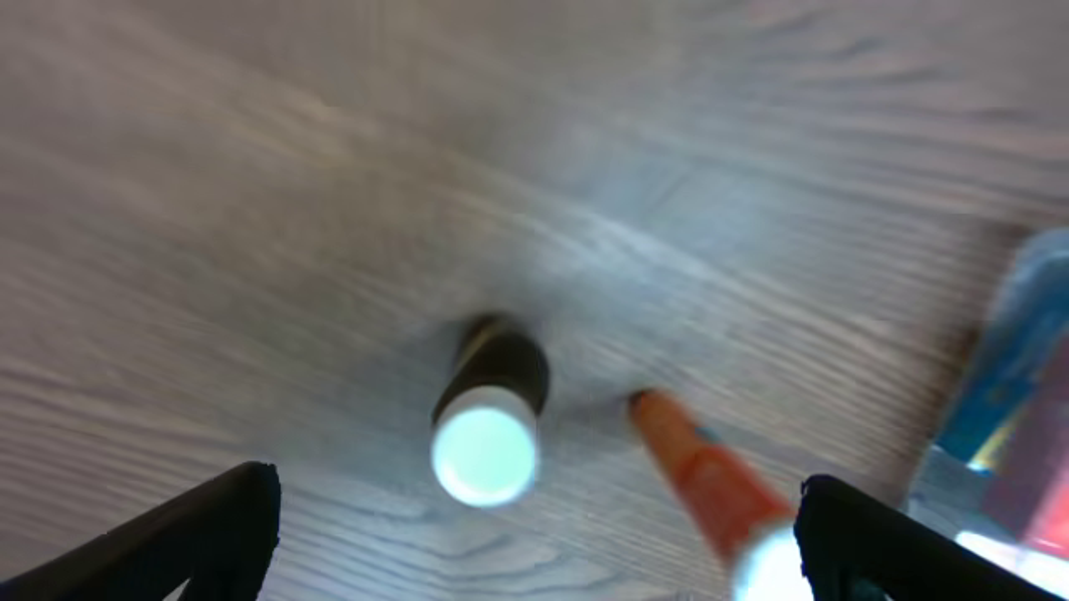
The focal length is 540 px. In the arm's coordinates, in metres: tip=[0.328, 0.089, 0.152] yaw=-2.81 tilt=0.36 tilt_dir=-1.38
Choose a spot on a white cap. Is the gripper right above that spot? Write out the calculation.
White cap: at (485, 444)
Spot straight below the gripper: (522, 406)
Gap right in the picture ≈ -0.010 m
Gap up in the picture ≈ -0.009 m
Picture right, in the arm's axes = (cos(yaw), sin(yaw)) = (cos(-2.81), sin(-2.81)) = (-0.946, -0.326)
Picture up, in the arm's axes = (-sin(yaw), cos(yaw)) = (0.326, -0.946)
Move = gap right × picture right + gap up × picture up = -0.010 × (-0.946, -0.326) + (-0.009) × (0.326, -0.946) = (0.007, 0.012) m
New position = tip + move = (0.328, 0.089) + (0.007, 0.012) = (0.335, 0.101) m
Length of the move = √(0.007² + 0.012²) = 0.014 m
Lined up (within 0.02 m)? 0.014 < 0.02, so yes
